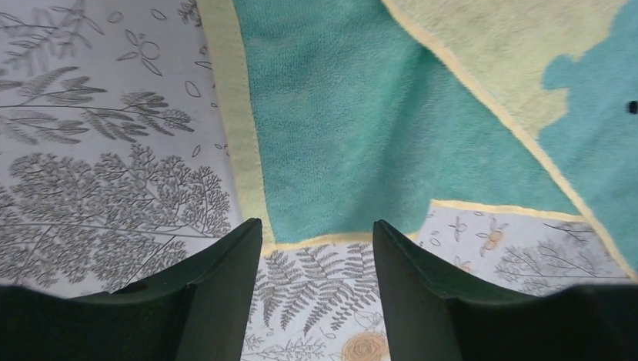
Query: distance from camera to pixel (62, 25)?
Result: Approximately 14.2 cm
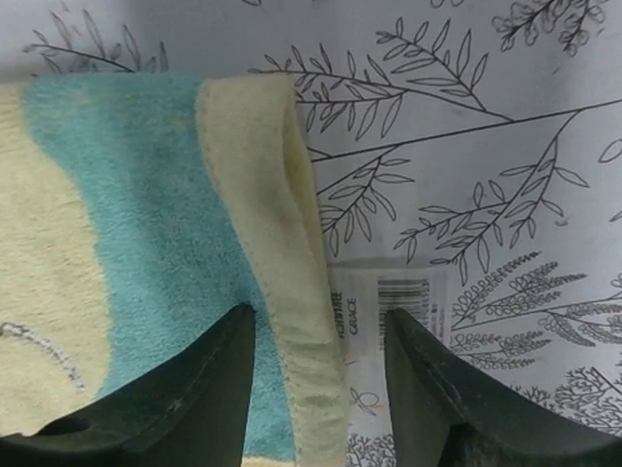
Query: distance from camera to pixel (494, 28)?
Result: Approximately 11.6 cm
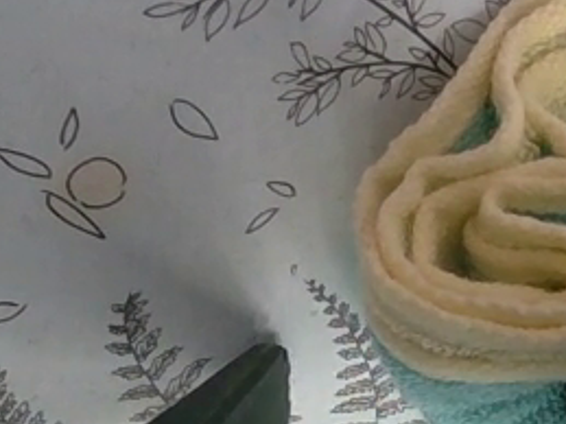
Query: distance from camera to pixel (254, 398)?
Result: Approximately 12.7 cm
